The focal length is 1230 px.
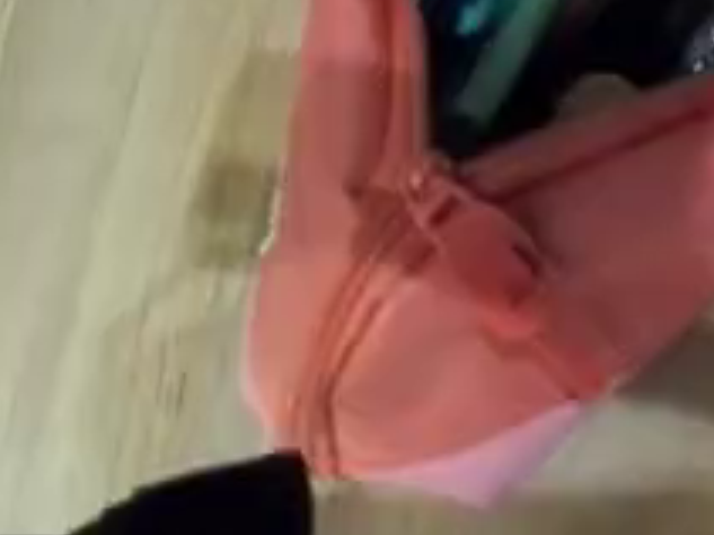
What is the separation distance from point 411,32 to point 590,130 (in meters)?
0.04

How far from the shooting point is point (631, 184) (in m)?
0.27

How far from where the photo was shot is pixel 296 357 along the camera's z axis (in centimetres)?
26.8

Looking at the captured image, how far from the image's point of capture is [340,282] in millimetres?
257

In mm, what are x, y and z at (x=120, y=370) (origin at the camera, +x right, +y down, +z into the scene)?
(-67, 29, 343)

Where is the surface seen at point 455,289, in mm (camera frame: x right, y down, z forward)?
(20, 5, 251)

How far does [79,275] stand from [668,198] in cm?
16.9

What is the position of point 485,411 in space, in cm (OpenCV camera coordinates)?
(3.0, 3.4, 28.7)

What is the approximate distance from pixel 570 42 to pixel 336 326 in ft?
0.33

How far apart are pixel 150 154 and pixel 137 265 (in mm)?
33

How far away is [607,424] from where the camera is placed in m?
0.32

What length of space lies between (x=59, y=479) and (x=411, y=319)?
0.441 ft

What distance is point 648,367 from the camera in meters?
0.32

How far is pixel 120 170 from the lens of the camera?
0.36 m

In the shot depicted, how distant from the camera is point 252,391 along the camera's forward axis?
1.044 feet

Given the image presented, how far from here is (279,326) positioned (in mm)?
274

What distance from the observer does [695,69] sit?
0.31 m
